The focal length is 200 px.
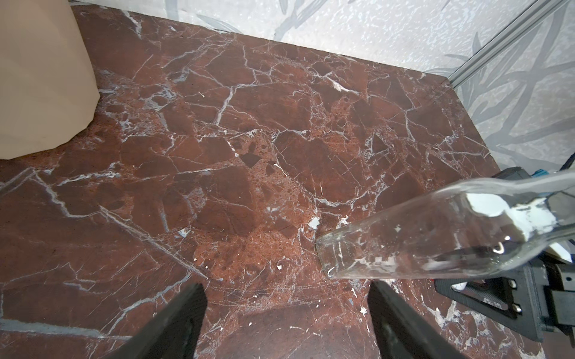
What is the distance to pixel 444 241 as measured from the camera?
0.133 metres

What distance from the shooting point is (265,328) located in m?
0.229

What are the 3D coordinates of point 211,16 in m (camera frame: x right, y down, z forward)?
(-0.144, -0.293, 0.388)

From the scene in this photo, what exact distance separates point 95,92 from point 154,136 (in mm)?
79

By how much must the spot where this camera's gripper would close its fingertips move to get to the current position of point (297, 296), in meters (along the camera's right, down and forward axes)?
(0.013, 0.088, 0.156)

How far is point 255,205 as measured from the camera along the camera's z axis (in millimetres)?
279

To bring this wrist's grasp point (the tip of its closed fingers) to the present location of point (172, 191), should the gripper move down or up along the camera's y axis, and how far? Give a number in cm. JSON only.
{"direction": "up", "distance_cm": 3.6}

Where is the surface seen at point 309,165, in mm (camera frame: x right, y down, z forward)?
(38, -21, 335)

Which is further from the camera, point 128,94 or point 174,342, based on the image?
point 128,94

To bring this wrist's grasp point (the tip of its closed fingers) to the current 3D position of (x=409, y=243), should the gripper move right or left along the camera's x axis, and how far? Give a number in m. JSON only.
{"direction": "right", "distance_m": 0.094}

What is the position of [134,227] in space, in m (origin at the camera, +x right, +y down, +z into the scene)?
(-0.171, 0.051, 0.225)

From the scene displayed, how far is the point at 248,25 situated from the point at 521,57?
2.339 ft

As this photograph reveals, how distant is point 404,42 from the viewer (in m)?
0.523

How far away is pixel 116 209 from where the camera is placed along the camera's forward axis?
0.227 metres

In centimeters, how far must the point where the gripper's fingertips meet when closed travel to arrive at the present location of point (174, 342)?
4.7

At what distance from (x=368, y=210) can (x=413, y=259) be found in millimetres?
189

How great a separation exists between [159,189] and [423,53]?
71.5 cm

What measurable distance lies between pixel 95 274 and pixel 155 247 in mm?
53

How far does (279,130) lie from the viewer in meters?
0.343

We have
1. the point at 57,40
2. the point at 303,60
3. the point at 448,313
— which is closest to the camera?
the point at 57,40

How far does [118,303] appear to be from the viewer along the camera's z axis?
0.649ft

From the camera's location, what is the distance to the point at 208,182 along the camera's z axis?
27.1 centimetres

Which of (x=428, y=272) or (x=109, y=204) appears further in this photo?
(x=109, y=204)

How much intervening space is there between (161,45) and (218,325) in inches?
15.63

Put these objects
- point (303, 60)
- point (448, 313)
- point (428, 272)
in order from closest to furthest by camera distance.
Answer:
point (428, 272) < point (448, 313) < point (303, 60)

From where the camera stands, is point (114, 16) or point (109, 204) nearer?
point (109, 204)

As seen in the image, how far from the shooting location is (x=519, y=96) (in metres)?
0.542
